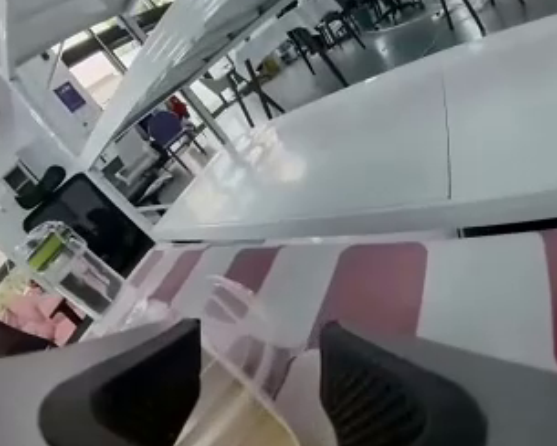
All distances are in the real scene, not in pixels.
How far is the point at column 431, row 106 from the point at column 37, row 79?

approx 4.786 m

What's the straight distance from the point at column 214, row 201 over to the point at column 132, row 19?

0.931 m

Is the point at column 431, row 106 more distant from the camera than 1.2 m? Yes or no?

no

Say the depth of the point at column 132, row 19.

Approximately 0.911 m.

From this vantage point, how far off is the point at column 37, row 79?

It's roughly 2.810 m from the lens.

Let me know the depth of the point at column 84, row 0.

Estimated at 0.604 m.

